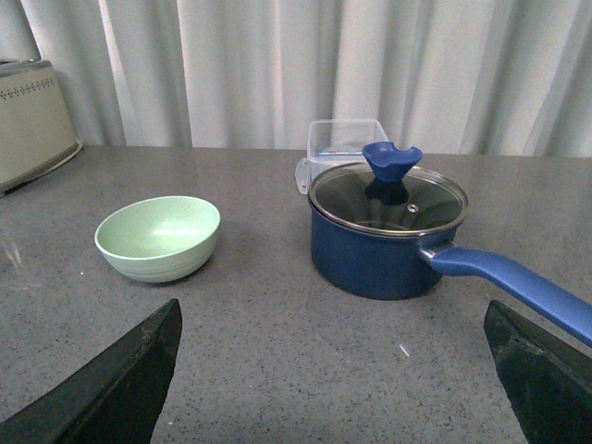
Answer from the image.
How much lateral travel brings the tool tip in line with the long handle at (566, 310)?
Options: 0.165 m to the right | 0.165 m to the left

0.165 m to the right

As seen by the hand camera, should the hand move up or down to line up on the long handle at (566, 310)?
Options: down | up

down

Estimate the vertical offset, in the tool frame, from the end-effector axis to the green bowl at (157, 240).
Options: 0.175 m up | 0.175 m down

0.175 m down

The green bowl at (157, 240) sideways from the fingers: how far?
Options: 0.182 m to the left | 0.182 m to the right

0.182 m to the left

